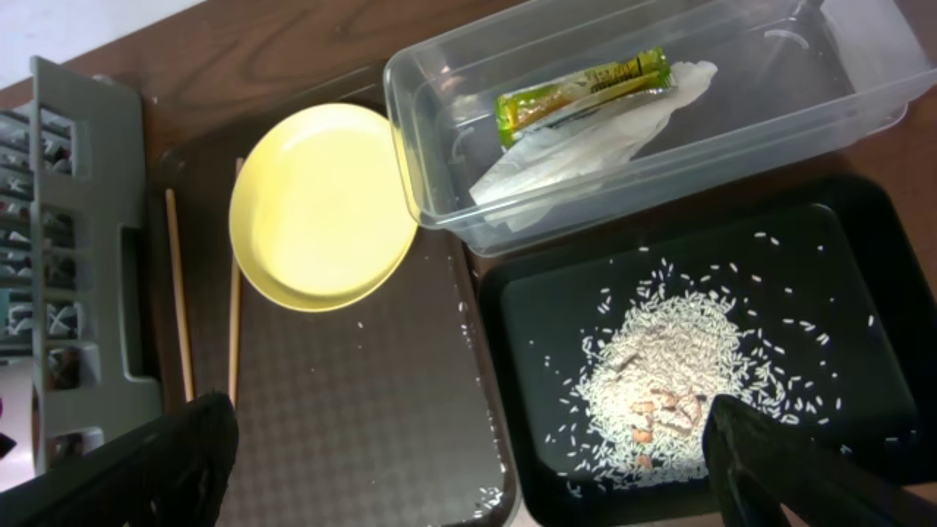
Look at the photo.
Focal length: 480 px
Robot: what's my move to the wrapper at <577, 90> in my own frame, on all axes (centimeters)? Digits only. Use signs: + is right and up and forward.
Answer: 8, 4, 32
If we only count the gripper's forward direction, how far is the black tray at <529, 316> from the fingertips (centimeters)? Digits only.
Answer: 25
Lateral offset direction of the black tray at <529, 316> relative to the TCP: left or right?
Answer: right
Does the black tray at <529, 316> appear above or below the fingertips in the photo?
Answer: above
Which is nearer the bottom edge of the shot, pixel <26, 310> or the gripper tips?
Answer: the gripper tips
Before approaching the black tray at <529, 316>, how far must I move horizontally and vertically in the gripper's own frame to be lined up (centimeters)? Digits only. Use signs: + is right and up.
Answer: 5, -12
